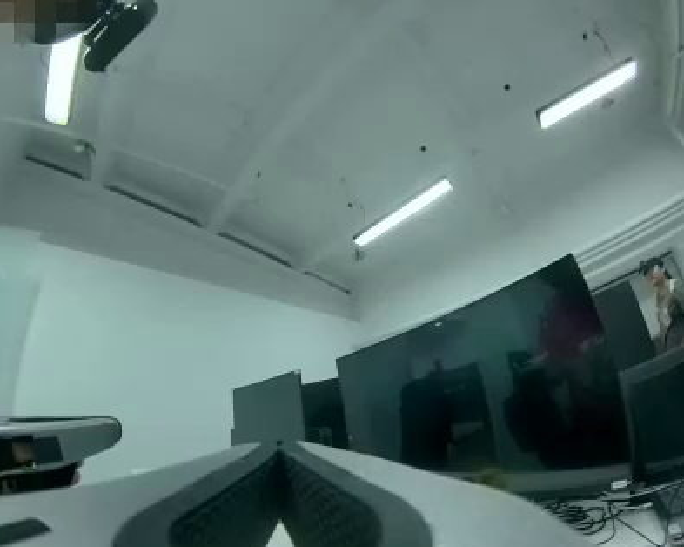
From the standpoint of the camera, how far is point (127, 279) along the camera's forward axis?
1997mm

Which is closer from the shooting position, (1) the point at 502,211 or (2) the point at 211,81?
(2) the point at 211,81

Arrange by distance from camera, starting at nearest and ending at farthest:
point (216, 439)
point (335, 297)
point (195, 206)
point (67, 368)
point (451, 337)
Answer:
point (451, 337), point (67, 368), point (216, 439), point (195, 206), point (335, 297)

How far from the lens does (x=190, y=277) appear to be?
258.1 centimetres

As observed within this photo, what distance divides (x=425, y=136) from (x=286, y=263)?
255.6cm

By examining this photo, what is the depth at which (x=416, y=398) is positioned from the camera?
0.56 m

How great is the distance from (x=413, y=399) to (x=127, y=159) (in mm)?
3409

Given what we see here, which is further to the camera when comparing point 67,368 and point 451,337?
point 67,368

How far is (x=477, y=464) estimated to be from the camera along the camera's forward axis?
1.365 ft

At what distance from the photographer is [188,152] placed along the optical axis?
2395mm

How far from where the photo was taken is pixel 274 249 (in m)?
3.92

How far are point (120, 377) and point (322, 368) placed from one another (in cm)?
241.1

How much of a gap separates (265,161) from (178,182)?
3.816ft

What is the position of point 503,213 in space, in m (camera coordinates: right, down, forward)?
(2.282, -0.872, 3.599)

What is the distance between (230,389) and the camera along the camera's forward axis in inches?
88.45

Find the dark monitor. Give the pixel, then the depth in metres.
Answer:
(486, 382), 0.463 metres

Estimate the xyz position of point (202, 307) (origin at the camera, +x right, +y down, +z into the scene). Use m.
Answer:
(-1.455, 0.334, 2.483)

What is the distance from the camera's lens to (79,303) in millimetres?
1533
